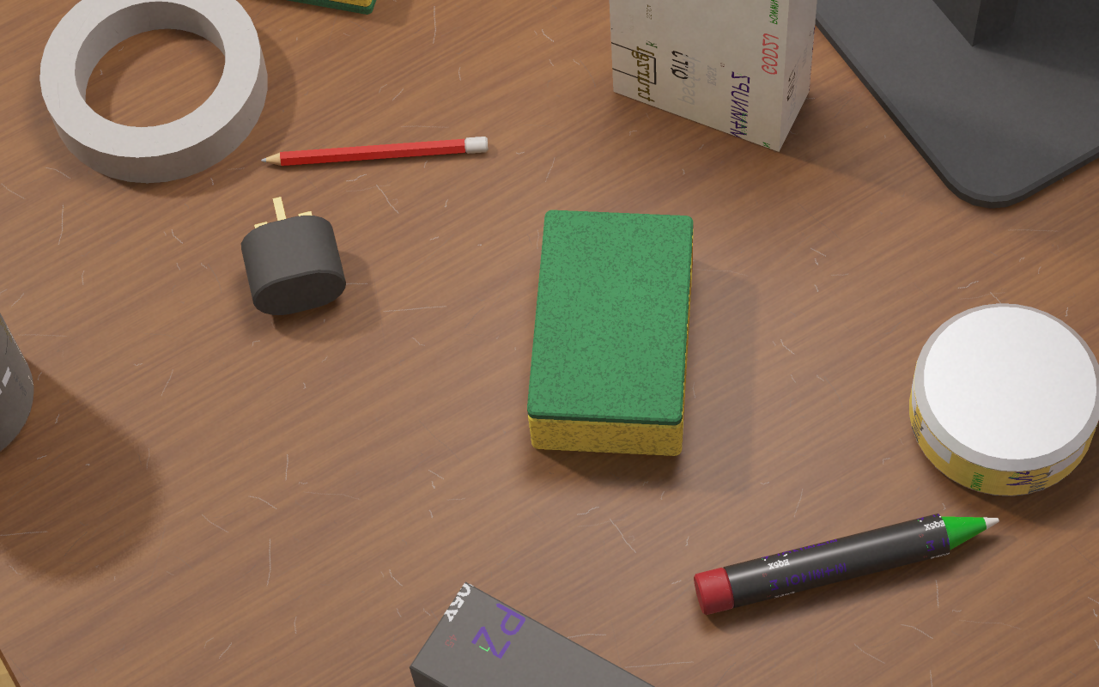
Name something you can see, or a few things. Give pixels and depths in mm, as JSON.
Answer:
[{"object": "pencil", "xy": [379, 151], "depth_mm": 1172}, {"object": "can", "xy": [1004, 399], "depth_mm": 1062}]

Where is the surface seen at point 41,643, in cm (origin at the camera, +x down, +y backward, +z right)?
(13.6, -106.8, -22.9)

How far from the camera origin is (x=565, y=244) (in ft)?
3.627

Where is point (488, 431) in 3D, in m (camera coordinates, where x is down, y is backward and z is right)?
(0.041, -1.106, -0.029)

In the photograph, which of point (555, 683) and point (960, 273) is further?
point (960, 273)

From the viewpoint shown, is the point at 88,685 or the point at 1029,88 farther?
the point at 1029,88

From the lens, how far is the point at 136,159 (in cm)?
116.0

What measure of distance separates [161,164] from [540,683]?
33.8cm

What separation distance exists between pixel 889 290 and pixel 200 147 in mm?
344

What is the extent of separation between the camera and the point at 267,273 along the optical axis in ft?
3.652

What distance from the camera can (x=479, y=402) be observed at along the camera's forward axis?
1.113 meters

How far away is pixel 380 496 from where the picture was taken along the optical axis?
3.586ft

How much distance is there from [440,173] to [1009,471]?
320 mm

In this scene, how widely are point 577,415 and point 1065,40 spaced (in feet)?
1.073

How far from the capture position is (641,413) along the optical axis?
106.3cm

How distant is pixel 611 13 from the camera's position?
1130mm

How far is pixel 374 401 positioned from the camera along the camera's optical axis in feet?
3.662

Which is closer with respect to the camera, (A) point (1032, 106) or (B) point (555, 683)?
(B) point (555, 683)
